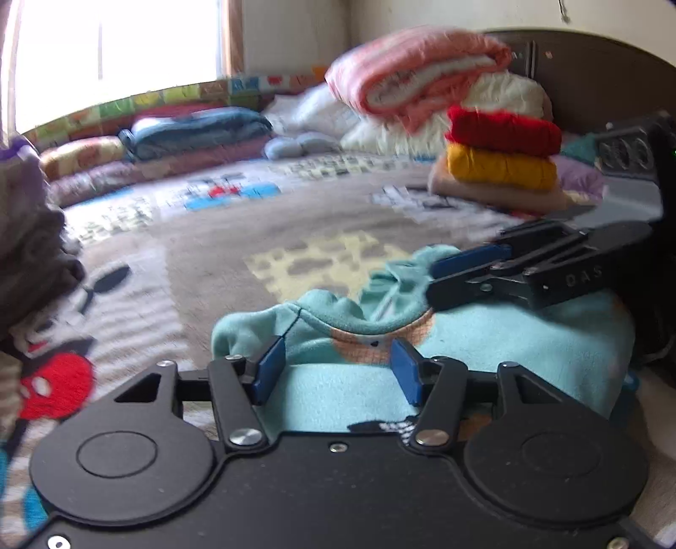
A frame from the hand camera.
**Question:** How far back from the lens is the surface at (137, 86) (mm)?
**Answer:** approx. 1142 mm

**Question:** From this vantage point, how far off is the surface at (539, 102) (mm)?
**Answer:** approx. 709 mm

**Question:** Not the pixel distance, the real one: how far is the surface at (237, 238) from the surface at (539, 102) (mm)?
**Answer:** approx. 938 mm

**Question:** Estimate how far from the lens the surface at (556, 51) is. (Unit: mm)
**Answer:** approx. 701 mm

